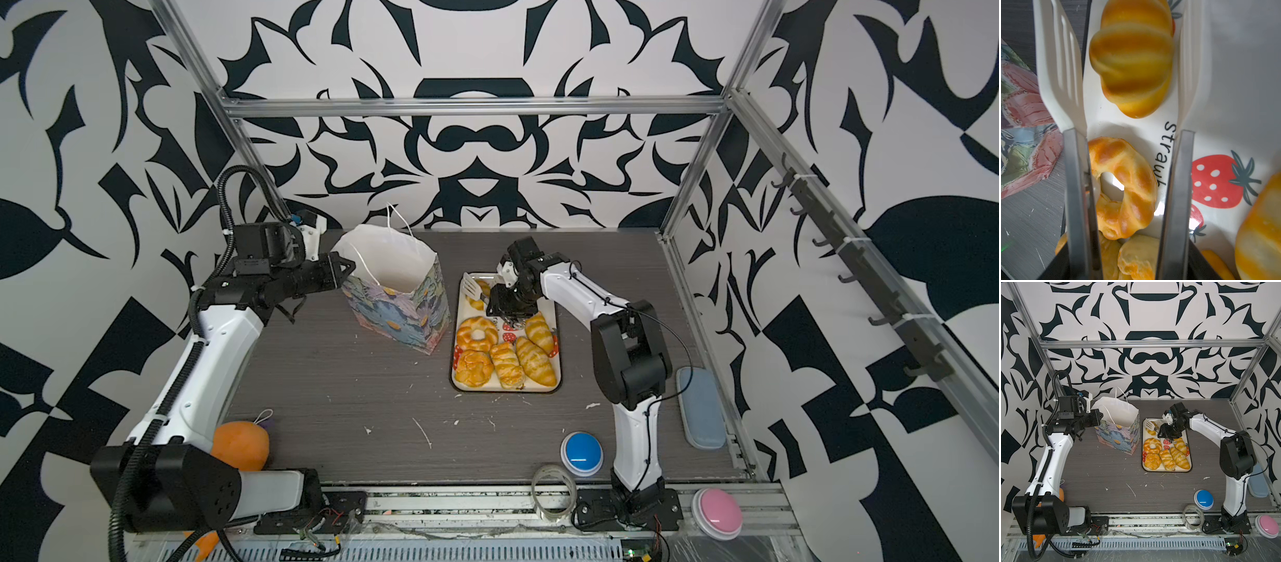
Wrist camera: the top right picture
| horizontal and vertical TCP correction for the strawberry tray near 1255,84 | right: 3.7 inches, up: 2.8 inches |
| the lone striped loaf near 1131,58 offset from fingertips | right: 0.1 inches, up: 3.4 inches, forward: 2.6 inches |
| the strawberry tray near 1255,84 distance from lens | 4.5 inches |
